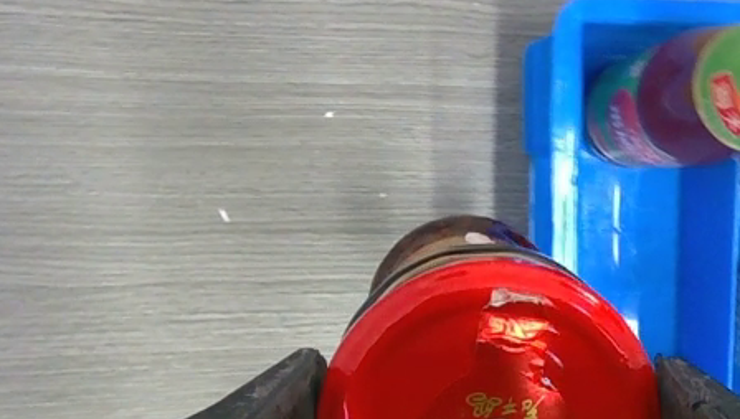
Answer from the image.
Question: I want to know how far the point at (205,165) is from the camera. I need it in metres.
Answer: 0.358 m or so.

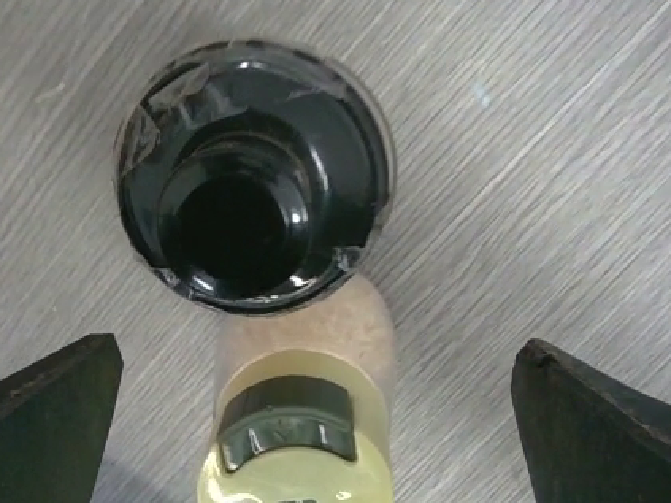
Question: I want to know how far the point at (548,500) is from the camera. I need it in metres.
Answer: 0.125 m or so.

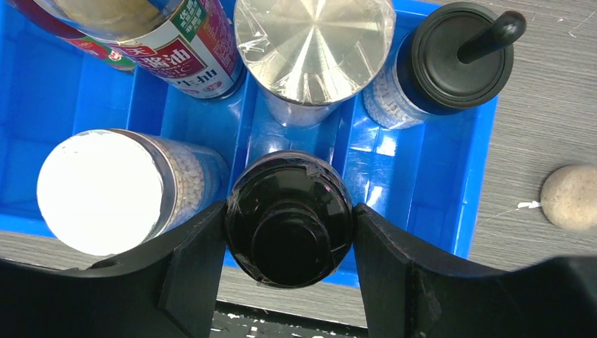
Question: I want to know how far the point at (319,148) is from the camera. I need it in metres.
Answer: 0.286 m or so.

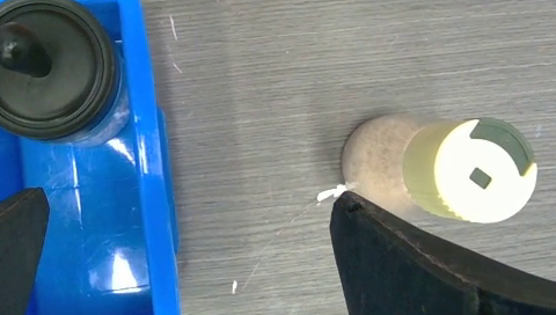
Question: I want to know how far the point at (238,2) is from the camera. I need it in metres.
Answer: 0.323 m or so.

